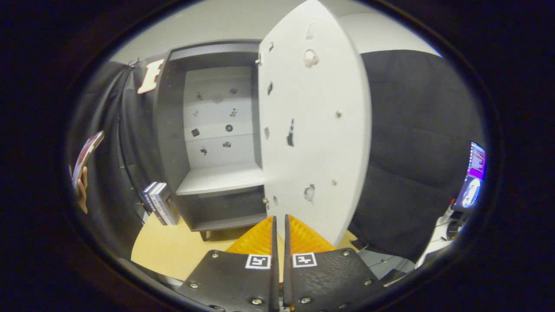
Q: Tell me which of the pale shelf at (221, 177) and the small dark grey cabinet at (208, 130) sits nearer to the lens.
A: pale shelf
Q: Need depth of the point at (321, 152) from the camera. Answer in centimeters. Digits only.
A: 19.2
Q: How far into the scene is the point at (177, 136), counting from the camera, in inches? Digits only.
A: 19.0
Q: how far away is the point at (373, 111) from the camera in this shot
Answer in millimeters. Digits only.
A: 821
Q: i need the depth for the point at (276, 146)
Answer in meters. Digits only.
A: 0.343
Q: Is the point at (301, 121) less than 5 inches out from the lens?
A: no
